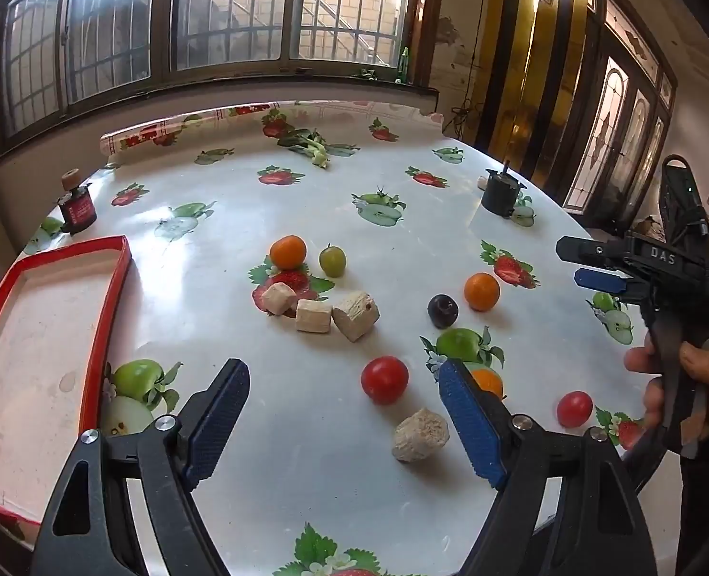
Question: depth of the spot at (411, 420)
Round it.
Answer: Approximately 15 cm.

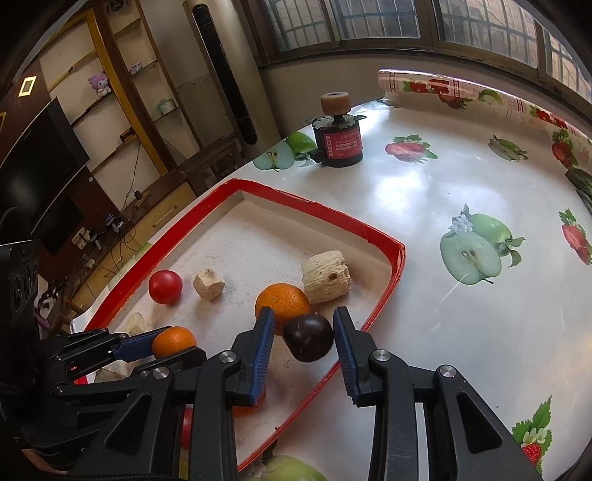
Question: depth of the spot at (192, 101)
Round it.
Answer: Approximately 144 cm.

